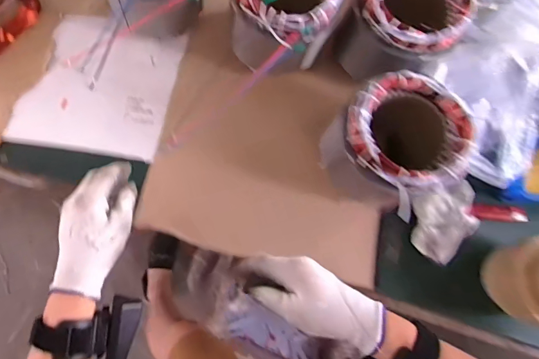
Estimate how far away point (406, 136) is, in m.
0.455
